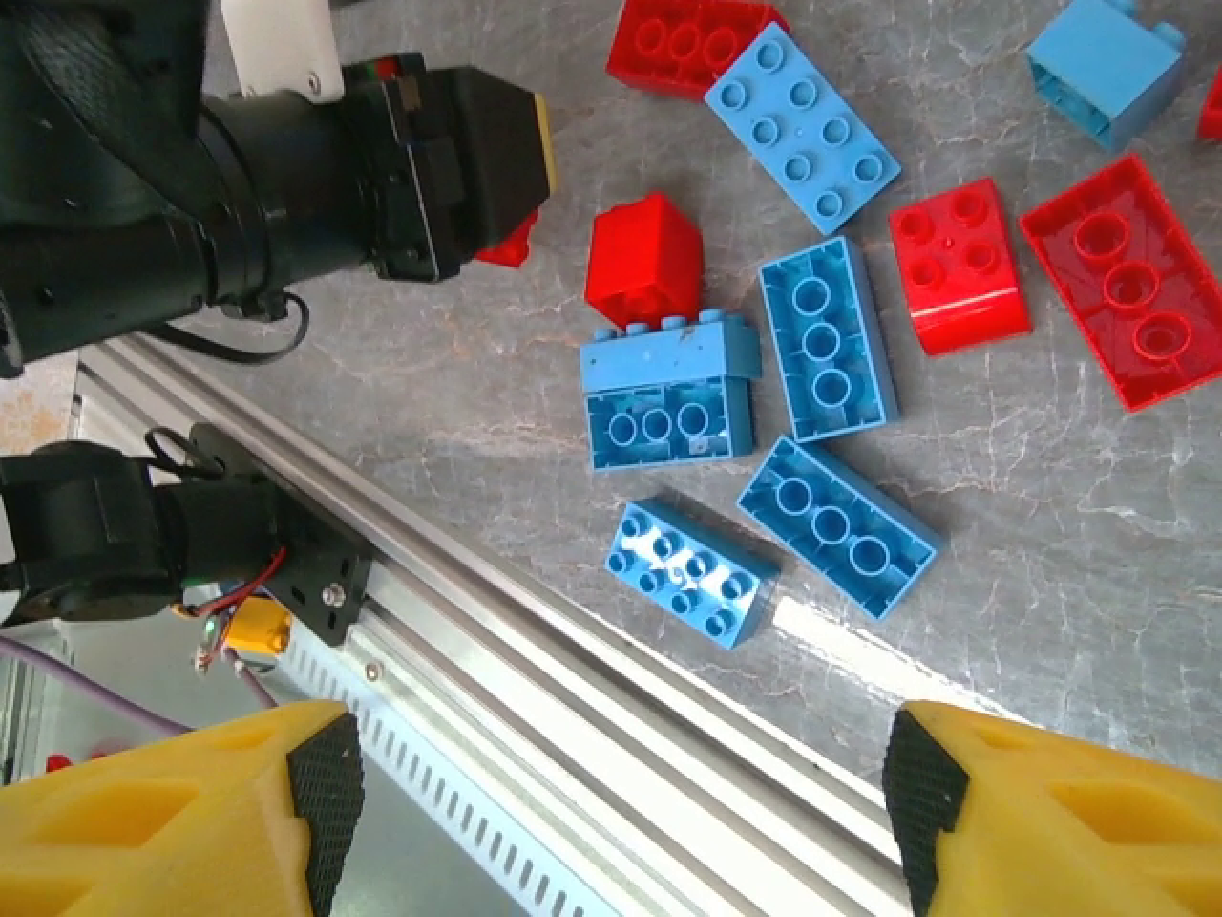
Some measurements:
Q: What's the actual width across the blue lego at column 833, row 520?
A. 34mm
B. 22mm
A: A.
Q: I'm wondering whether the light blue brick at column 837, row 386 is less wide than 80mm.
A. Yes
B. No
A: A.
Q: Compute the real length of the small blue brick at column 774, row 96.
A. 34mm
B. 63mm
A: B.
